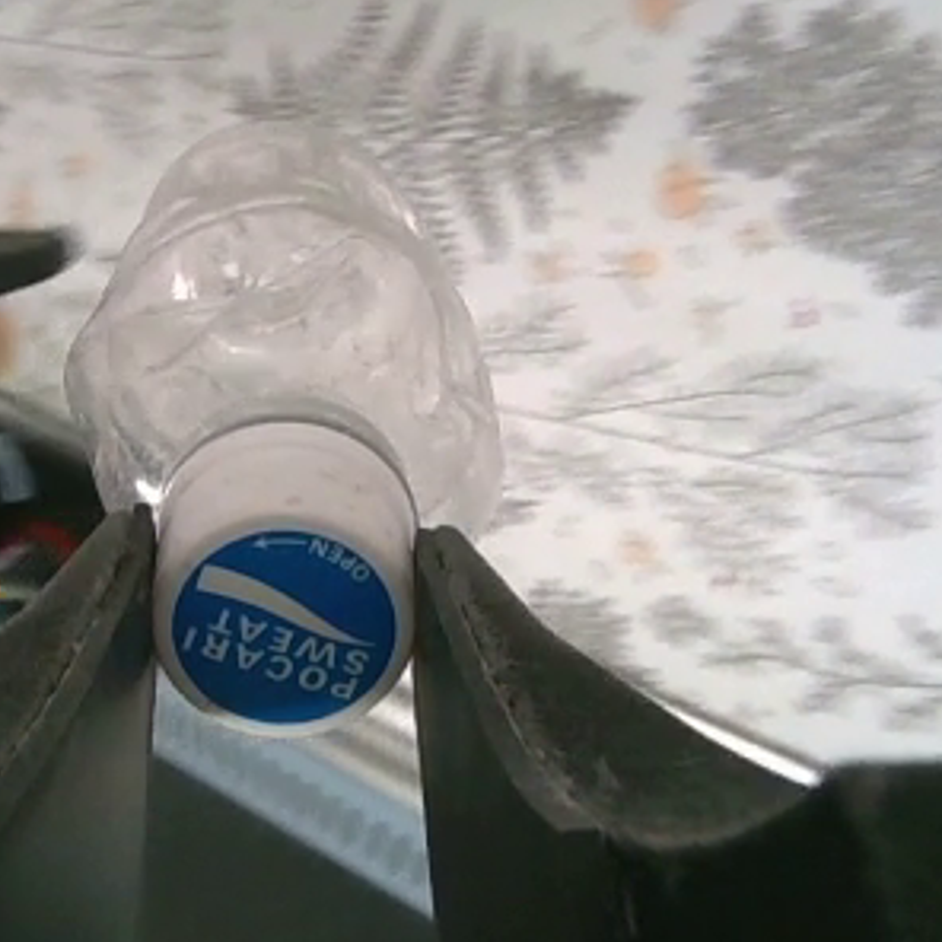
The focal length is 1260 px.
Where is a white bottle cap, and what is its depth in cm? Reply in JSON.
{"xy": [288, 529], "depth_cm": 13.1}
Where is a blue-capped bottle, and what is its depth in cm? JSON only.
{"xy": [275, 370], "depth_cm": 16.6}
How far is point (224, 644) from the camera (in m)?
0.13
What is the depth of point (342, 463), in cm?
14.1
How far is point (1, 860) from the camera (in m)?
0.07
